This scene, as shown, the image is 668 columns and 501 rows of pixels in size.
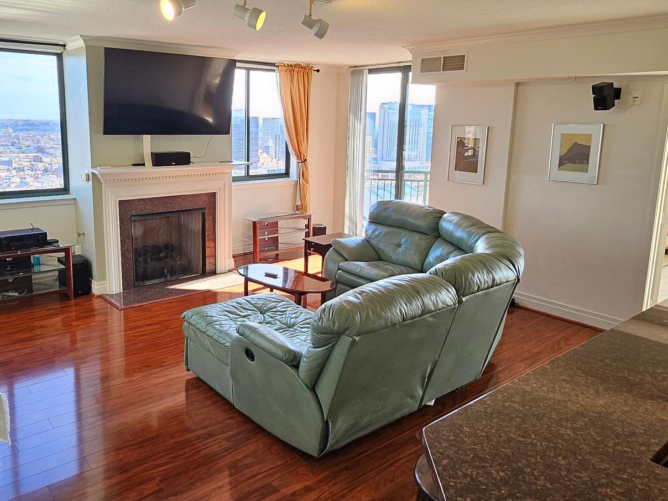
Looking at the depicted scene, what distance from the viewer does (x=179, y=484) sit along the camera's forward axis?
254 cm

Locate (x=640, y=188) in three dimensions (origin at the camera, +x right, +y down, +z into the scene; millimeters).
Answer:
(2435, -519, 4586)

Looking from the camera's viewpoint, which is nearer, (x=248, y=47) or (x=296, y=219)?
(x=248, y=47)

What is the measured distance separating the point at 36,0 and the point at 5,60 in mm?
1962

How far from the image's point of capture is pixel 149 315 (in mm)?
4692

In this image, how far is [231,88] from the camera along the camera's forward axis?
18.9ft

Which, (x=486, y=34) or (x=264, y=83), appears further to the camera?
(x=264, y=83)

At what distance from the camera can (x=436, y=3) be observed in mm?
3347

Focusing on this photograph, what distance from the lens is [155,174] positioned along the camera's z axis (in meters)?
5.25

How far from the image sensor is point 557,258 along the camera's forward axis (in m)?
5.16

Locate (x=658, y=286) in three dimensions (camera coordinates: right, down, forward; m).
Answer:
(2.66, 0.28, 4.80)

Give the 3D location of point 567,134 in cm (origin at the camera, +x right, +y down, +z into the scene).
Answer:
(202, -104, 488)

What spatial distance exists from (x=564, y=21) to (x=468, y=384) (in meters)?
2.77

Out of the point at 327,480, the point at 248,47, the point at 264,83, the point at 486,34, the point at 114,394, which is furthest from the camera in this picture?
the point at 264,83

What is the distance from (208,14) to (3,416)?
118 inches

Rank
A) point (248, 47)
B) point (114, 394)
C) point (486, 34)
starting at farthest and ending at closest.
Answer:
1. point (248, 47)
2. point (486, 34)
3. point (114, 394)

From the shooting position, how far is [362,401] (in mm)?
2767

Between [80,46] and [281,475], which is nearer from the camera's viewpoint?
[281,475]

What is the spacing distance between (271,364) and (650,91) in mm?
3782

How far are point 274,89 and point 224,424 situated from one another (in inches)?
196

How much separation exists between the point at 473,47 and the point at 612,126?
1.34m

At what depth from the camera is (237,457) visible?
2795 millimetres

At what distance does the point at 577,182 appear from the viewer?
4.91m
